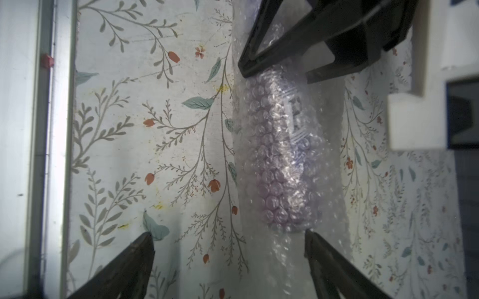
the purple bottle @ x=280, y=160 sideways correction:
right by 3.3cm
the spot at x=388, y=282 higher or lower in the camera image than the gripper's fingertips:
lower
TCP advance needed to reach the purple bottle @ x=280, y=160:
4.3cm
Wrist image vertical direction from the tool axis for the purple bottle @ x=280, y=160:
up
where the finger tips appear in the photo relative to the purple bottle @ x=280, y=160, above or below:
below
